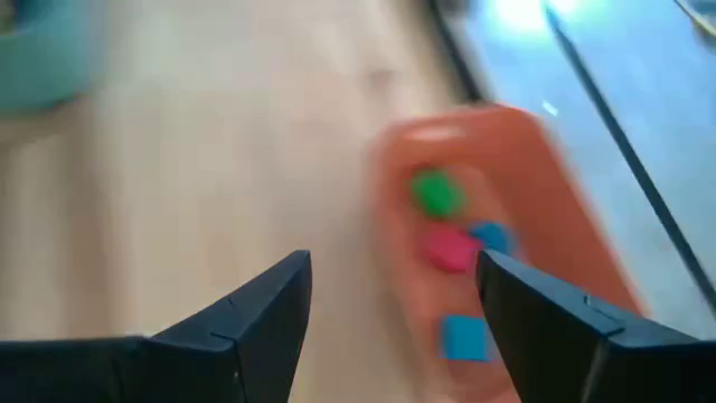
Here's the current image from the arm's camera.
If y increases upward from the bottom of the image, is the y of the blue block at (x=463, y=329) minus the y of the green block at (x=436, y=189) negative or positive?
Negative.
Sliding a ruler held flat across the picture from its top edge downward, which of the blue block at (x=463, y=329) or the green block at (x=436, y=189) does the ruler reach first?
The green block.
